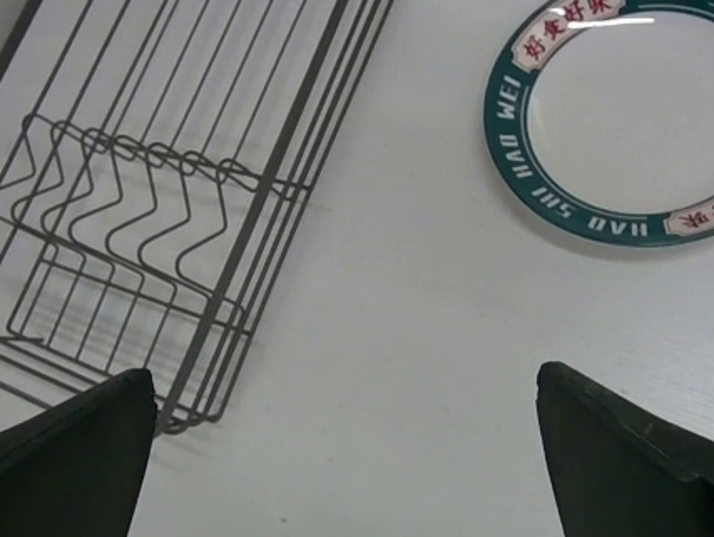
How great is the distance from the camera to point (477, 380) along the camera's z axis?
0.408 meters

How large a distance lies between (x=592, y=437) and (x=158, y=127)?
51.4 centimetres

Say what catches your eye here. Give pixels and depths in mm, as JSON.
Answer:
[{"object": "green-rimmed plate", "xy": [657, 106], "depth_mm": 422}]

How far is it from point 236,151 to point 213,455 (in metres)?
0.232

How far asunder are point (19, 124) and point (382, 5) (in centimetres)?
35.1

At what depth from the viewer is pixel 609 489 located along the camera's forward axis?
10.2cm

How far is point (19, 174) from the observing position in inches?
23.42

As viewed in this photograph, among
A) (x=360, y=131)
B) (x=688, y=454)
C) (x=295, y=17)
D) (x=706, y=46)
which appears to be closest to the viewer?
(x=688, y=454)

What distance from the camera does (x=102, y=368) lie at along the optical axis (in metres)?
0.499

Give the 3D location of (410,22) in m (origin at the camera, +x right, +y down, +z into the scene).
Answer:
(0.041, -0.187, 0.511)

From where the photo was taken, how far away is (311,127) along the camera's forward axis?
18.32 inches

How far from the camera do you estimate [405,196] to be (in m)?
0.465

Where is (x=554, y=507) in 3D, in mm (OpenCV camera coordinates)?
(113, 137, 371)

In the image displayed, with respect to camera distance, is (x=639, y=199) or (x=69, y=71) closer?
(x=639, y=199)

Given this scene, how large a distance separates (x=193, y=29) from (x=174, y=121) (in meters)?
0.089

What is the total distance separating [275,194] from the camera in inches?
19.62

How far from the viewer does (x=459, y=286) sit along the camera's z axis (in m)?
0.431

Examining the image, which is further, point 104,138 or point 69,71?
point 69,71
